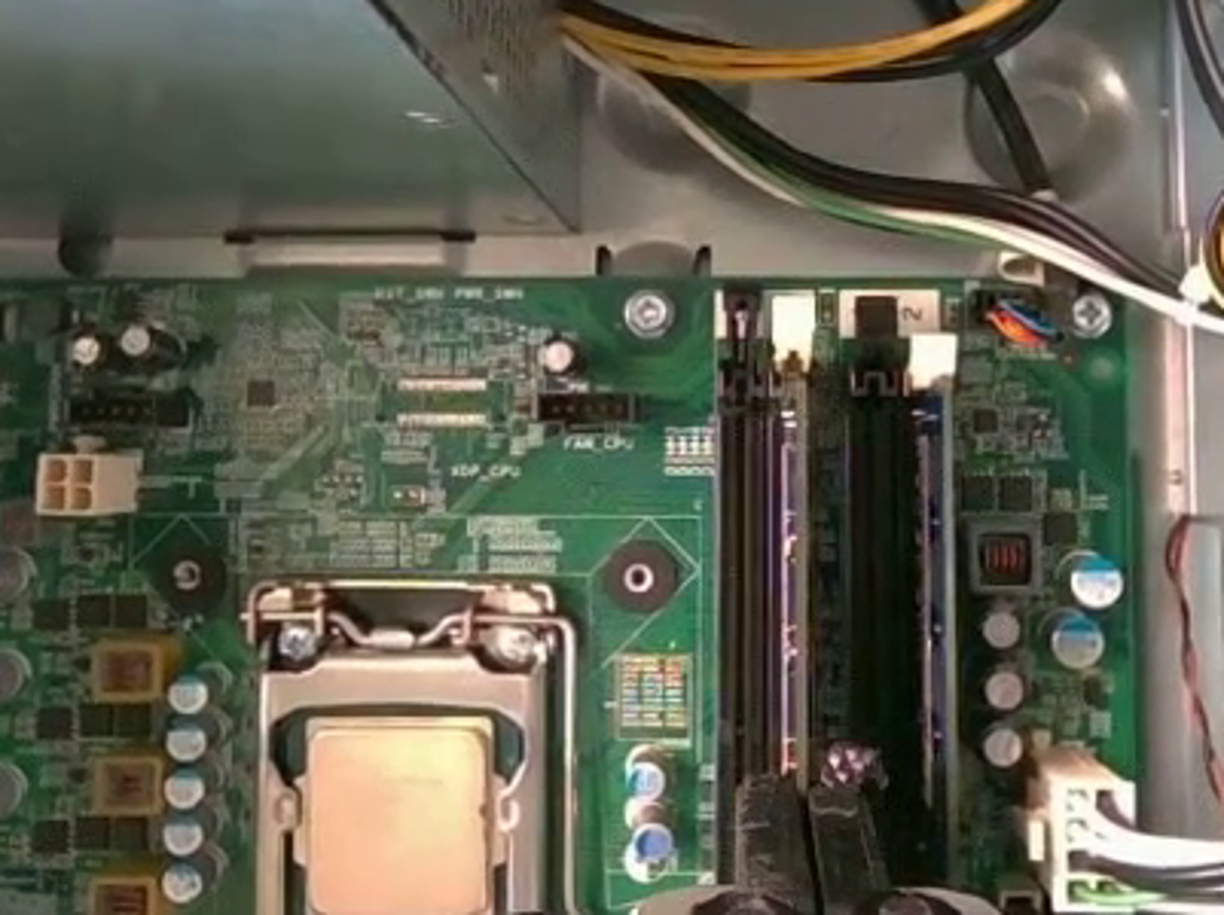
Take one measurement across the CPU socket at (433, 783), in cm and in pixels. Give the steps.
Actual size ~ 4.9 cm
Endpoints: (258, 788), (570, 780)
Size in pixels = sqrt((570 - 258)**2 + (788 - 780)**2) = 312 px
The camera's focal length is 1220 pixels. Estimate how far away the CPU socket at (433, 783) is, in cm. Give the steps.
Depth = focal length * actual size / size in pixels = 1220 * 4.9 / 312 = 19.2 cm
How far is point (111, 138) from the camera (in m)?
0.145
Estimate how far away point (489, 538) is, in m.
0.199
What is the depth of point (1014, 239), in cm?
19.5
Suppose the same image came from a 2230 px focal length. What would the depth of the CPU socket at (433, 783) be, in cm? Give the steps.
Depth = focal length * actual size / size in pixels = 2230 * 4.9 / 312 = 35.0 cm
